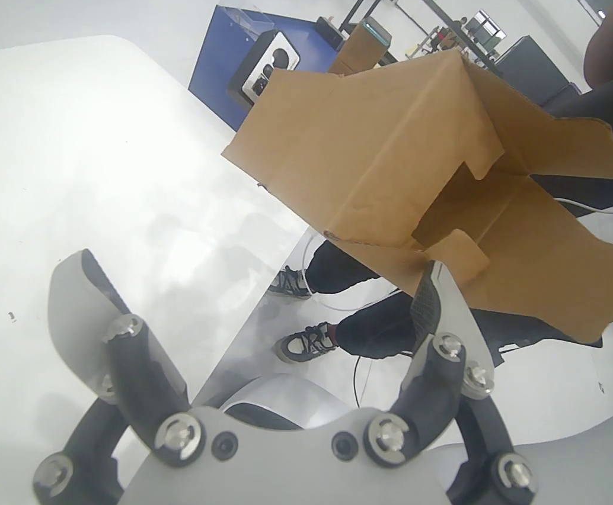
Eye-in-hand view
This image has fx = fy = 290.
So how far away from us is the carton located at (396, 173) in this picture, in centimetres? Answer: 11.0
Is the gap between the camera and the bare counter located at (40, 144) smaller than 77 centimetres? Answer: Yes.
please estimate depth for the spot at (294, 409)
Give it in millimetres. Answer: 741
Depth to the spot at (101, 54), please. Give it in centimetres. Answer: 50.8
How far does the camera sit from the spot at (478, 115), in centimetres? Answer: 11.5
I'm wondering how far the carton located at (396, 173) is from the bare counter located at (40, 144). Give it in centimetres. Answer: 50.3
